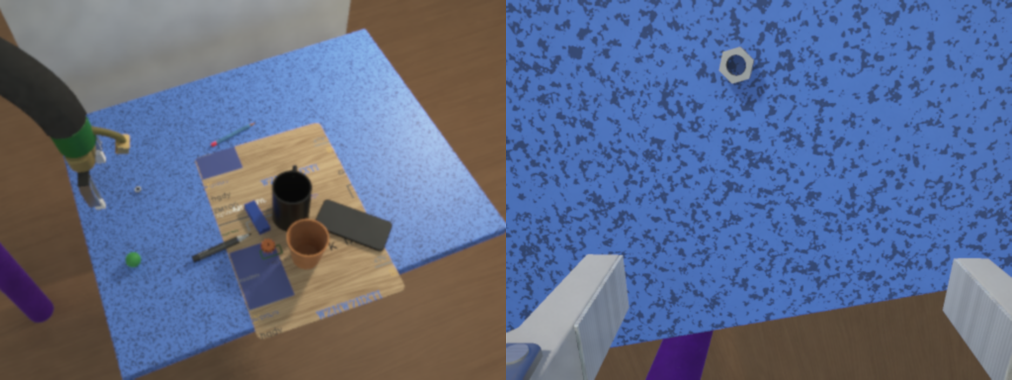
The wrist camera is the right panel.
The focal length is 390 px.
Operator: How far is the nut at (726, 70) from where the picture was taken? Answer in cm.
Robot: I'd estimate 16.1 cm.
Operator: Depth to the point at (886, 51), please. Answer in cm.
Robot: About 16.1 cm.
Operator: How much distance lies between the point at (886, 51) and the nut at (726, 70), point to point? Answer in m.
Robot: Close to 0.066 m.
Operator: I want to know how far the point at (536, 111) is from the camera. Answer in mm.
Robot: 178 mm, roughly.
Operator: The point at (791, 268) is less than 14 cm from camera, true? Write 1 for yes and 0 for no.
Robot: 0
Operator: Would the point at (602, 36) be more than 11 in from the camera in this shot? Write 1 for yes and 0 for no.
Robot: 0
